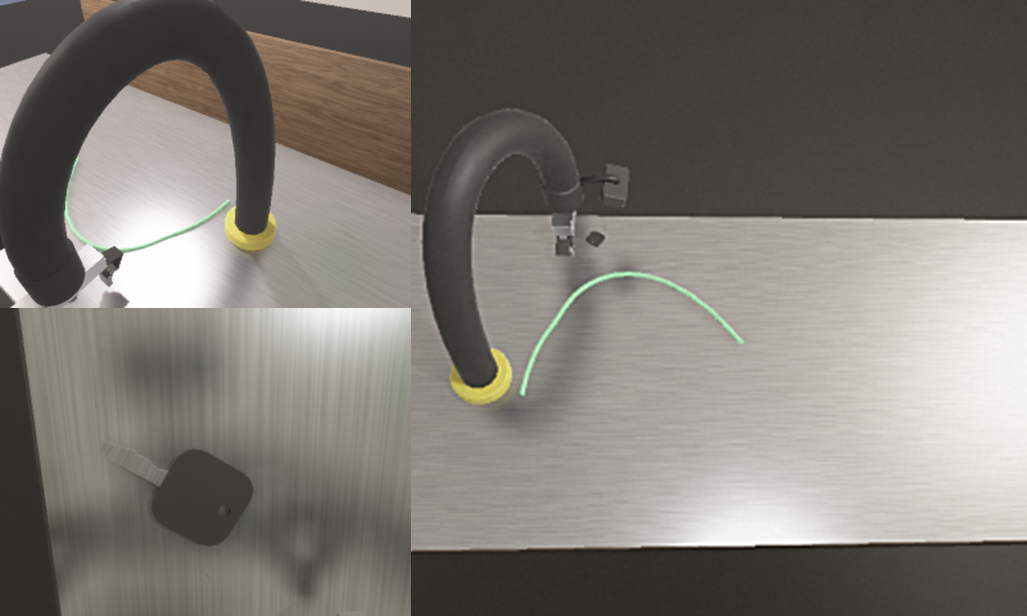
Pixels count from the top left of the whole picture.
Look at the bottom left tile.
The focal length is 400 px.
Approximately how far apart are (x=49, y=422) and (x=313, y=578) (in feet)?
0.337

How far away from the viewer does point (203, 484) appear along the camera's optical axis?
0.126 m

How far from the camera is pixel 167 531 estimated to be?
13.2 cm

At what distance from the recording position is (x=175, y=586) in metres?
0.136

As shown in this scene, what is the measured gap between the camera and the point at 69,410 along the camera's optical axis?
4.75 inches

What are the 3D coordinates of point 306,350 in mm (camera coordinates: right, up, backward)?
(30, 33, -123)

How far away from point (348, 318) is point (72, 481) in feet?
0.319

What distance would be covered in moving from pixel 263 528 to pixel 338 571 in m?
0.032

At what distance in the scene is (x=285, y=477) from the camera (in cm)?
13.1

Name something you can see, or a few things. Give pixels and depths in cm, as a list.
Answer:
- key [191,492]: 12.6 cm

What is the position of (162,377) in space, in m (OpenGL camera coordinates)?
(-0.013, 0.025, -0.121)

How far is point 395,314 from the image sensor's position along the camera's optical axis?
12.3 cm

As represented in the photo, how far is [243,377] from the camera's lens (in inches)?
4.84

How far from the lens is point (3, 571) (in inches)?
32.23
